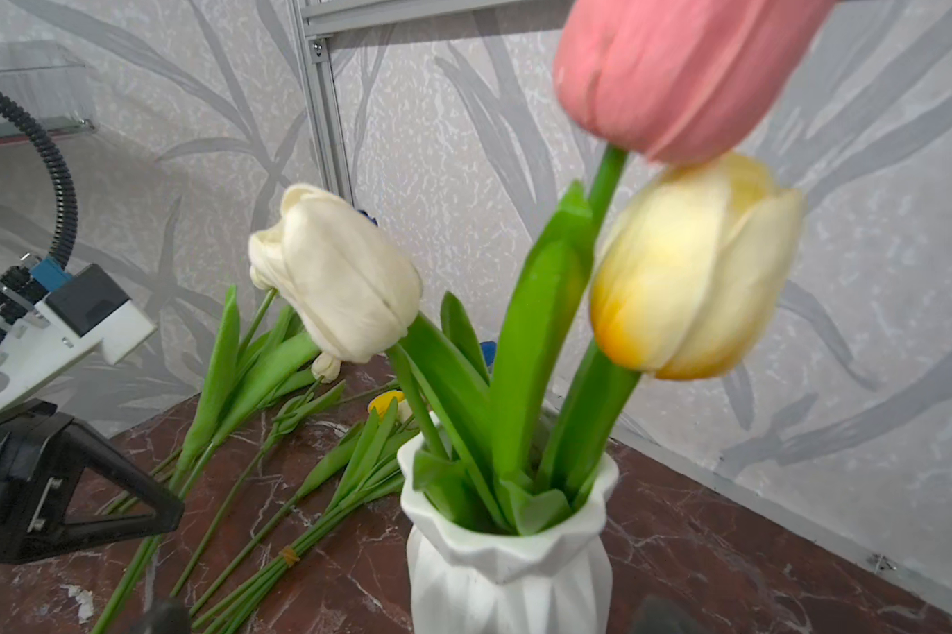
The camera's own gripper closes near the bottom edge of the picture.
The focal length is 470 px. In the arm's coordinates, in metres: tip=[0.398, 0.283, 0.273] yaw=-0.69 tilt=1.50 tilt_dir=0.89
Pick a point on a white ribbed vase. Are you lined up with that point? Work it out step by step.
White ribbed vase: at (510, 598)
Spot straight below the gripper: below the image
Error right in the image ≈ 0.029 m
Error up in the image ≈ 0.034 m
Image right, in the arm's axes = (cos(yaw), sin(yaw)) = (cos(-0.69), sin(-0.69)) = (0.771, -0.637)
Image up, in the arm's axes = (-sin(yaw), cos(yaw)) = (0.637, 0.771)
Move = error right × image right + error up × image up = 0.029 × (0.771, -0.637) + 0.034 × (0.637, 0.771) = (0.044, 0.008) m
New position = tip + move = (0.398, 0.283) + (0.044, 0.008) = (0.442, 0.291) m
Length of the move = √(0.044² + 0.008²) = 0.045 m
Lined up (within 0.02 m)? 0.045 ≥ 0.02, so no
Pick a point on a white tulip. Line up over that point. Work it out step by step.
White tulip: at (325, 254)
Spot straight below the gripper: below the image
Error right in the image ≈ -0.011 m
Error up in the image ≈ 0.043 m
Image right, in the arm's axes = (cos(yaw), sin(yaw)) = (cos(-0.69), sin(-0.69)) = (0.771, -0.637)
Image up, in the arm's axes = (-sin(yaw), cos(yaw)) = (0.637, 0.771)
Move = error right × image right + error up × image up = -0.011 × (0.771, -0.637) + 0.043 × (0.637, 0.771) = (0.019, 0.040) m
New position = tip + move = (0.398, 0.283) + (0.019, 0.040) = (0.417, 0.323) m
Length of the move = √(0.019² + 0.040²) = 0.044 m
Lined up already (within 0.02 m)? 0.044 ≥ 0.02, so no
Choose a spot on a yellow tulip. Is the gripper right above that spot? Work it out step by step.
Yellow tulip: at (704, 237)
Spot straight below the gripper: below the image
Error right in the image ≈ 0.061 m
Error up in the image ≈ 0.025 m
Image right, in the arm's axes = (cos(yaw), sin(yaw)) = (cos(-0.69), sin(-0.69)) = (0.771, -0.637)
Image up, in the arm's axes = (-sin(yaw), cos(yaw)) = (0.637, 0.771)
Move = error right × image right + error up × image up = 0.061 × (0.771, -0.637) + 0.025 × (0.637, 0.771) = (0.063, -0.020) m
New position = tip + move = (0.398, 0.283) + (0.063, -0.020) = (0.461, 0.263) m
Length of the move = √(0.063² + (-0.020)²) = 0.066 m
Lined up (within 0.02 m)? 0.066 ≥ 0.02, so no
